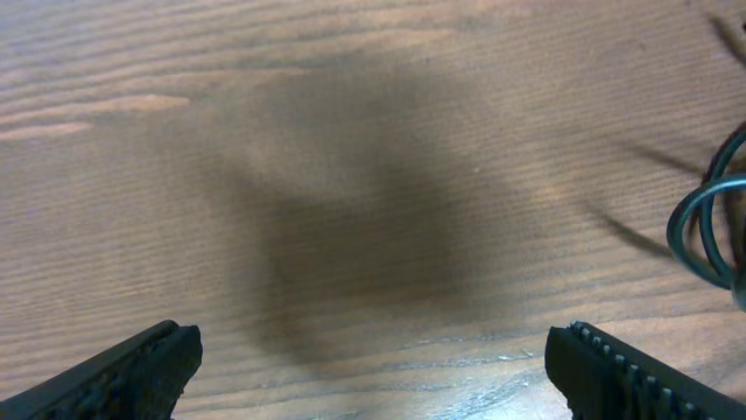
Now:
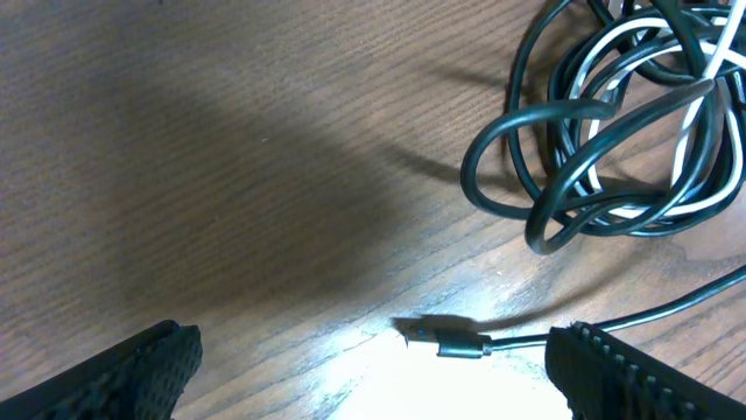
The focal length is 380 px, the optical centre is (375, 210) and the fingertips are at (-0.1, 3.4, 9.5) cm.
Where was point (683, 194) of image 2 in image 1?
out of view
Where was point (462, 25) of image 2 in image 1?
[667, 116]
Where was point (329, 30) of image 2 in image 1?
[547, 101]
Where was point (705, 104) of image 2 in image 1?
out of view
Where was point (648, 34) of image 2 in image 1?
out of view
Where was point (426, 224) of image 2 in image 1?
[599, 274]
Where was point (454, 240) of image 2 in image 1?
[623, 297]
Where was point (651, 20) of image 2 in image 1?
out of view
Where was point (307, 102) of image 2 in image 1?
[517, 149]
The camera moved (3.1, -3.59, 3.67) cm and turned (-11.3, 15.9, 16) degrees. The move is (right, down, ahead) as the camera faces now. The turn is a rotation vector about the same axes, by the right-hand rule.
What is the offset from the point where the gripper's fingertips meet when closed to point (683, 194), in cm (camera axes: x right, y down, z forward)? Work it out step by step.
In image 1: out of view, so can't triangulate
Depth by eye ~ 12.3 cm
Right of the camera = (x - centre x) * depth / focal length = (683 - 375) * 12.3 / 380 = 10.0 cm
Down from the camera = (y - centre y) * depth / focal length = (194 - 210) * 12.3 / 380 = -0.5 cm
From the fingertips = (right, down, depth) - fingertips = (10.0, -0.5, 12.3) - (-0.1, 3.4, 9.5) = (10.1, -3.9, 2.8) cm
Between the fingers? no
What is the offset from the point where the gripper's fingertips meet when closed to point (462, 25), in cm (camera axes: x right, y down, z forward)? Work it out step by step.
In image 1: (667, 116)
Lens distortion: small, but the parallax is too slight for a reliable depth
Depth by eye ~ 17.1 cm
Right of the camera = (x - centre x) * depth / focal length = (462 - 375) * 17.1 / 380 = 3.9 cm
Down from the camera = (y - centre y) * depth / focal length = (25 - 210) * 17.1 / 380 = -8.3 cm
From the fingertips = (right, down, depth) - fingertips = (3.9, -8.3, 17.1) - (-0.1, 3.4, 9.5) = (4.0, -11.7, 7.6) cm
Between the fingers? no
